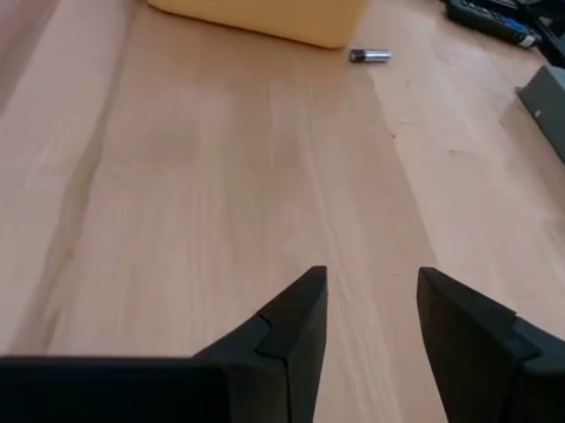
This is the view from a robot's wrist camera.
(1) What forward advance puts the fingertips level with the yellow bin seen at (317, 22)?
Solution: 232 millimetres
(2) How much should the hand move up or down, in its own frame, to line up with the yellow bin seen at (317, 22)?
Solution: up by 91 millimetres
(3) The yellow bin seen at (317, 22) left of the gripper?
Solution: yes
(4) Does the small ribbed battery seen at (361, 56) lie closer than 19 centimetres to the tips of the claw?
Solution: no
